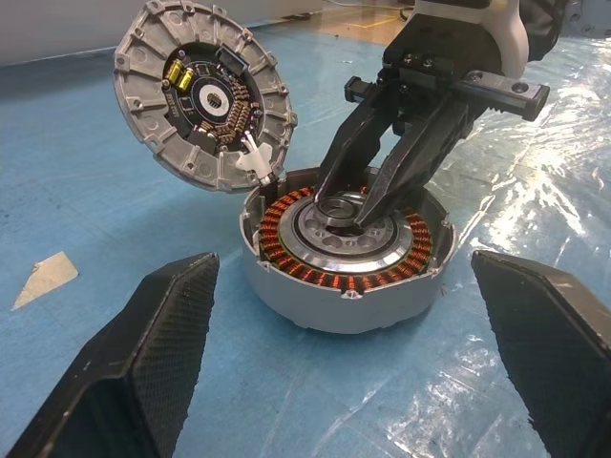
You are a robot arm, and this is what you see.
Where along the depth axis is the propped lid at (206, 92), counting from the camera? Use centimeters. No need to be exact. Around 17 cm.
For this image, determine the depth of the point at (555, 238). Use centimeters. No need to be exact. It's 21 cm away.
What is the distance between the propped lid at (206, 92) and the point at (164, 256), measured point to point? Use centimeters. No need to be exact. 8 cm or so.
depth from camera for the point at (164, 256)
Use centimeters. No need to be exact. I'd estimate 19 cm.
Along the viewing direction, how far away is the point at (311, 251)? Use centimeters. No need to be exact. The point at (311, 251) sits about 15 cm away.
